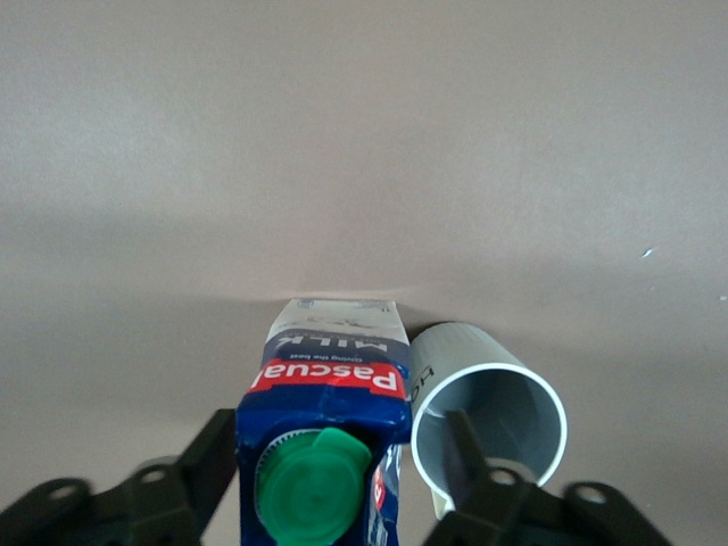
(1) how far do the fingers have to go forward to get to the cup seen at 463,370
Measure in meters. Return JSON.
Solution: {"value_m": 0.062}
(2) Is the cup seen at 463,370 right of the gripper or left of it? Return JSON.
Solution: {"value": "right"}
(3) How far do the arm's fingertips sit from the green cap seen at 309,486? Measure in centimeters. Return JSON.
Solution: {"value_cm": 3.2}
